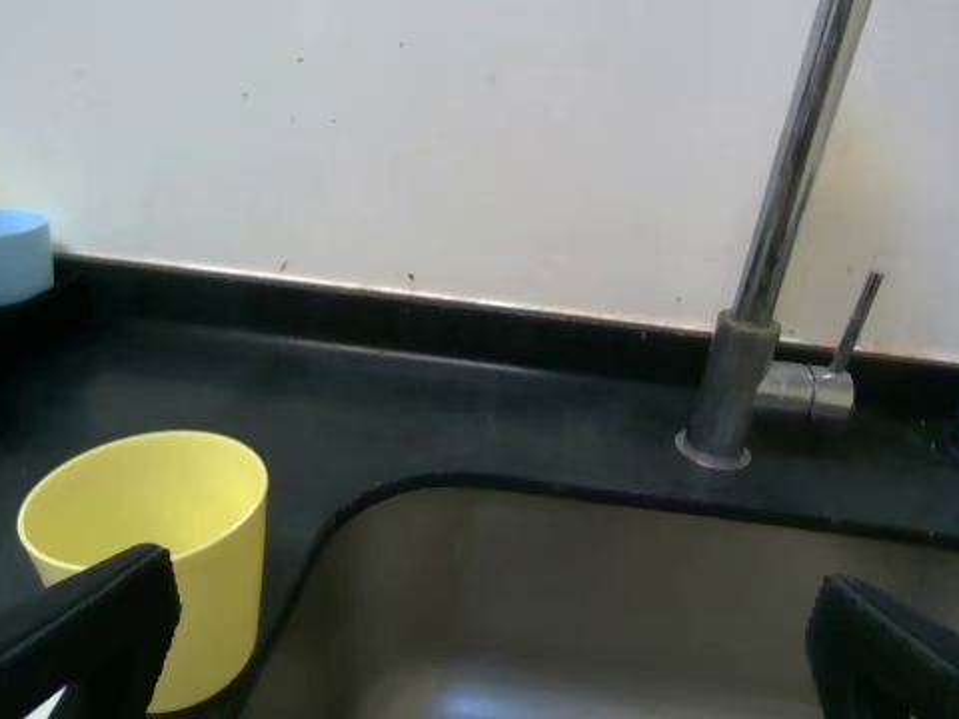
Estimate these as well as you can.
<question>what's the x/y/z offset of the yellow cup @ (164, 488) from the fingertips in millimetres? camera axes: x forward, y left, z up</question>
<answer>(173, 136, -16)</answer>
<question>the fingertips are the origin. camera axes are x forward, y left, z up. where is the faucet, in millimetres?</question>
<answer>(318, -163, 24)</answer>
